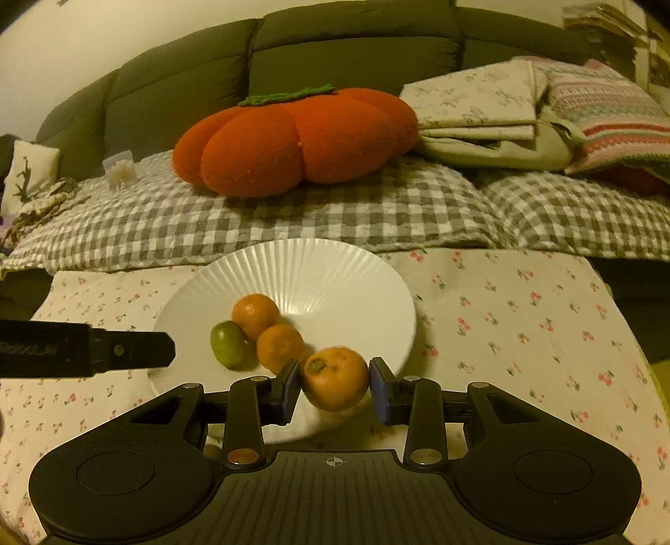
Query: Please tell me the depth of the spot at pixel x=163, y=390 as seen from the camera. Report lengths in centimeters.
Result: 18.5 cm
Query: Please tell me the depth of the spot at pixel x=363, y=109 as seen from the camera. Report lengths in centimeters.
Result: 32.5 cm
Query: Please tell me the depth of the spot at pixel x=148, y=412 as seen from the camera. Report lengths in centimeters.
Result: 6.9 cm
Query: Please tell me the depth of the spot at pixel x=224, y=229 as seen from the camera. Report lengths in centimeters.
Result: 36.0 cm
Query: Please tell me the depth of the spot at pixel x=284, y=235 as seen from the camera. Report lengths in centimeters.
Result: 34.9 cm
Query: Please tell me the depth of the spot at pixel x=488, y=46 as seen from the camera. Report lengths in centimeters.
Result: 57.6 cm
